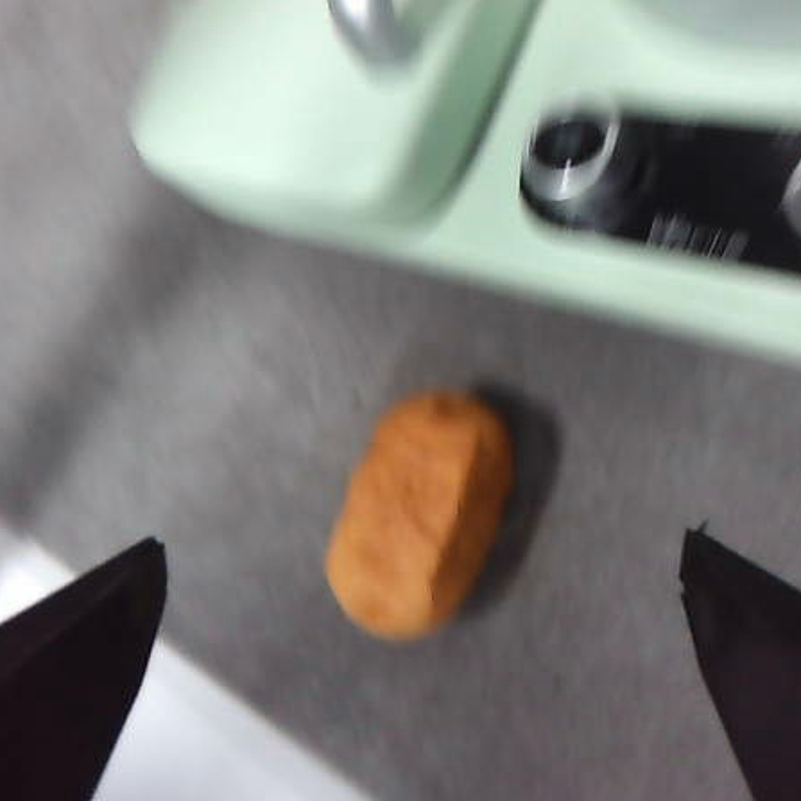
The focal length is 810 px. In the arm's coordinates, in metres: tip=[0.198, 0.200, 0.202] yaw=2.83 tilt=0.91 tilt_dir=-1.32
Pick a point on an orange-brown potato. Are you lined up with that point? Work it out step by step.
Orange-brown potato: at (430, 486)
Where the gripper would land, going straight down: (736, 625)
Gap right in the picture: about -0.085 m
Gap up in the picture: about 0.045 m
Picture right, in the arm's axes = (cos(yaw), sin(yaw)) = (cos(2.83), sin(2.83)) = (-0.952, 0.307)
Picture up, in the arm's axes = (-sin(yaw), cos(yaw)) = (-0.307, -0.952)
Move = gap right * picture right + gap up * picture up = -0.085 * (-0.952, 0.307) + 0.045 * (-0.307, -0.952) = (0.067, -0.069) m
Goal = tip + move = (0.198, 0.200) + (0.067, -0.069) = (0.265, 0.131) m
Distance to move = sqrt(0.067^2 + (-0.069)^2) = 0.096 m
Lined up (within 0.02 m)? 0.096 >= 0.02, so no
